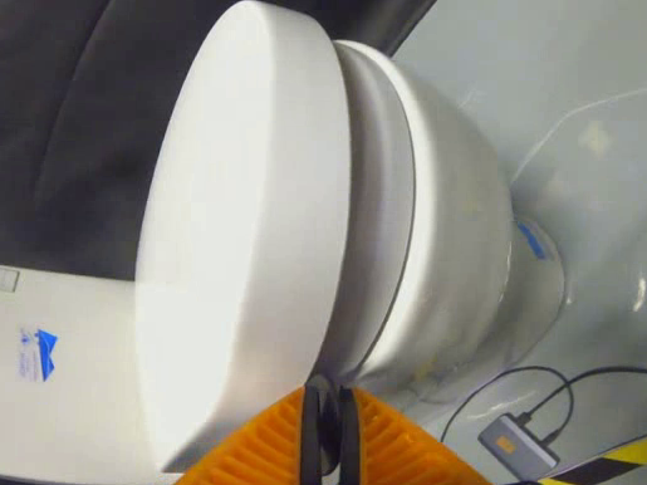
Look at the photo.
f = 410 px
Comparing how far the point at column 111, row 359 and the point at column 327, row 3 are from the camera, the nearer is the point at column 111, row 359.
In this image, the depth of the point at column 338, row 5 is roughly 870 mm.
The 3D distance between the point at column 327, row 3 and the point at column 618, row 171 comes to 820 mm.
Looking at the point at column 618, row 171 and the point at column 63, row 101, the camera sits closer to the point at column 618, row 171.
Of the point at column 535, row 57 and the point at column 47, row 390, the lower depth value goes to the point at column 47, row 390.
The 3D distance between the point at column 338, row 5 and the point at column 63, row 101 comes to 731 mm.
